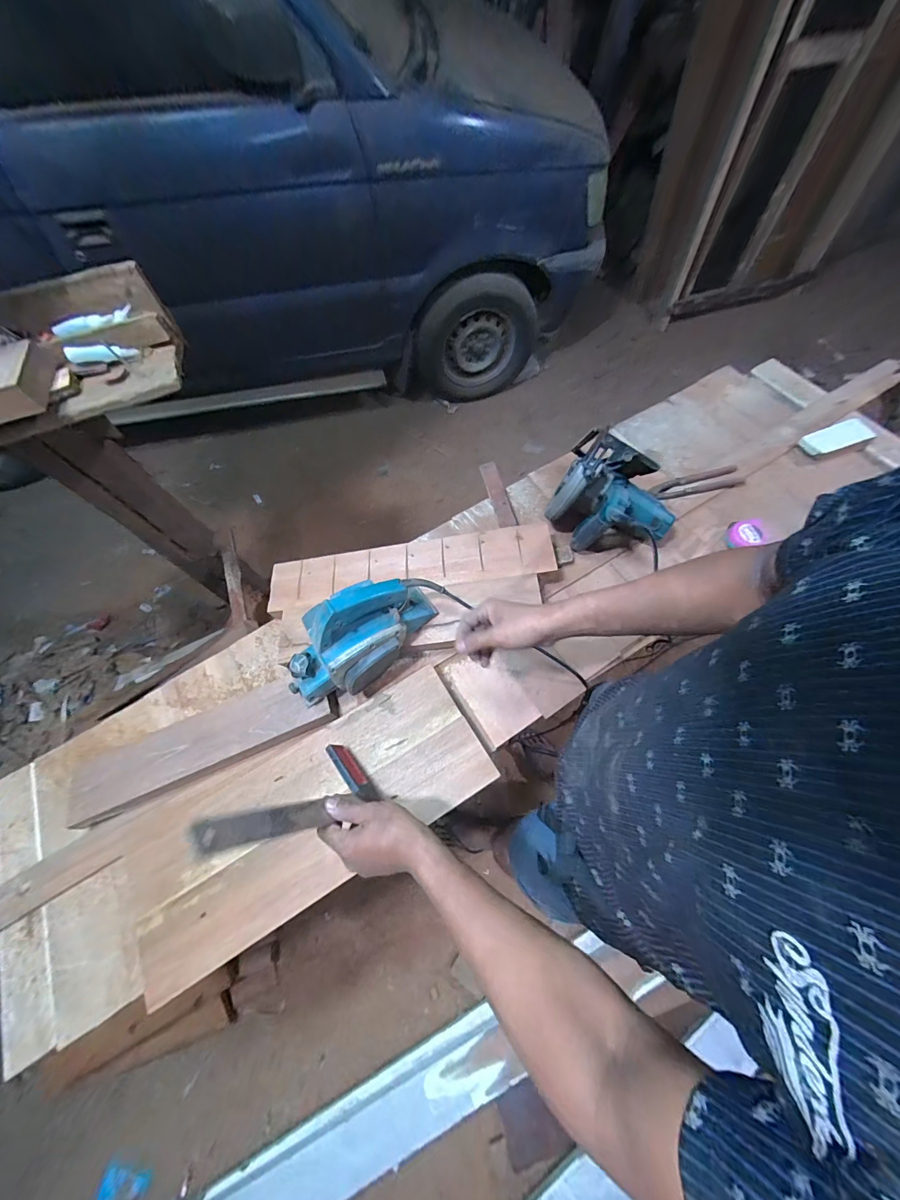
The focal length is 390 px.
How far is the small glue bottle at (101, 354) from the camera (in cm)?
55.6
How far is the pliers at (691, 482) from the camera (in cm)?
83.9
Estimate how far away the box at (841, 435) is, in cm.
82.5
